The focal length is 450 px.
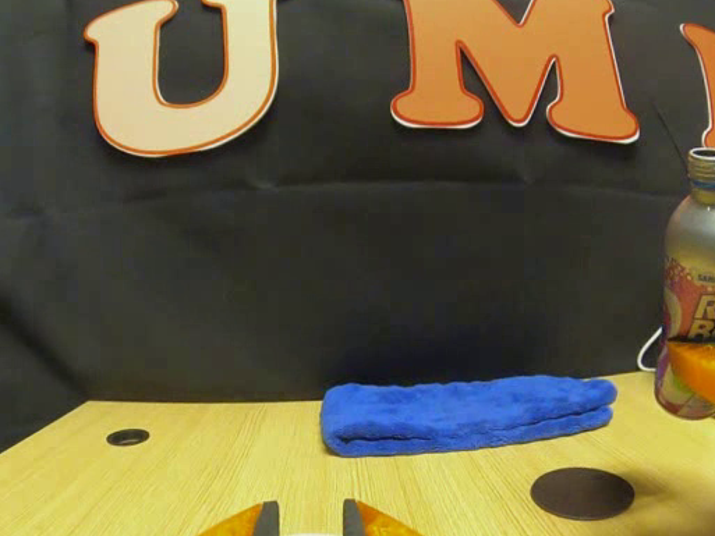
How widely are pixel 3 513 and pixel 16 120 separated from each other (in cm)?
62.6

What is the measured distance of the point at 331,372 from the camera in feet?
1.999

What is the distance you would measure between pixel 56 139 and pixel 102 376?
42.3 centimetres

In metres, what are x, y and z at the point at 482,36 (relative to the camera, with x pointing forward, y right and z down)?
(0.524, 0.181, -0.366)

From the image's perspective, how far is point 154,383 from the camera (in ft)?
1.957

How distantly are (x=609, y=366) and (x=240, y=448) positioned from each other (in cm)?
56.5

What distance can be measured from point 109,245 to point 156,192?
109 mm

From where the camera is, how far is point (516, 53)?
1.723 ft

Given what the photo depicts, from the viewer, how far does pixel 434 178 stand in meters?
0.565

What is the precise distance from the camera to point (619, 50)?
522mm

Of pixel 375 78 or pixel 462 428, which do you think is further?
pixel 375 78

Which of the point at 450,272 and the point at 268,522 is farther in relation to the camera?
the point at 450,272

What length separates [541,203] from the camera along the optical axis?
1.873 ft

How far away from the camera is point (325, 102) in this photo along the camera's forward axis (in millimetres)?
550

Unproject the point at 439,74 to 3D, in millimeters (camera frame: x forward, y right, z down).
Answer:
(536, 114, -293)

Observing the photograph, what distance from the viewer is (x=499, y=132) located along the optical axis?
55.4 cm

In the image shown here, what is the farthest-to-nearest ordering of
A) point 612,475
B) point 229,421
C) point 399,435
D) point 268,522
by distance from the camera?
point 229,421 → point 399,435 → point 612,475 → point 268,522

